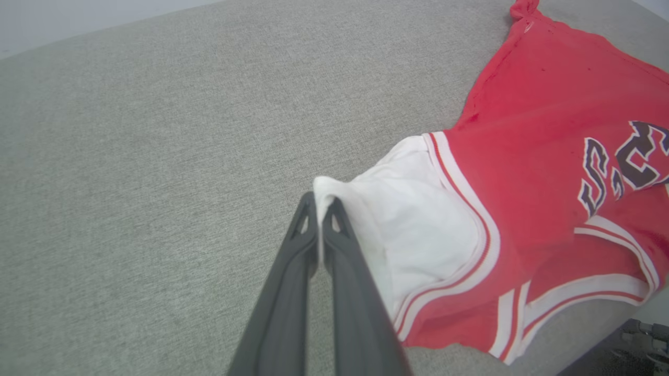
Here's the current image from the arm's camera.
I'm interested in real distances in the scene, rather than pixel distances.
If I drew a straight line from the spot at pixel [336, 59] to the spot at pixel [197, 176], how long would it be?
16.9 cm.
If I drew a straight line from the spot at pixel [70, 350] to the spot at pixel [355, 171], how long would it be?
20.7 cm.
If I drew a straight line from the spot at pixel [156, 275] to the spot at pixel [73, 66], how long would it be?
27.3 cm.
Estimate how far from the lens the spot at pixel [73, 66] is.
26.1 cm.
For this image, determine the depth of the spot at pixel [407, 114].
21.9 cm.
What's nearer the camera in this picture, the spot at pixel [336, 59] or the spot at pixel [70, 350]?
The spot at pixel [70, 350].
For this image, determine the depth of the spot at pixel [197, 176].
18.7 cm.
I want to know how far the spot at pixel [355, 171] is from the camera.
19.1 cm.
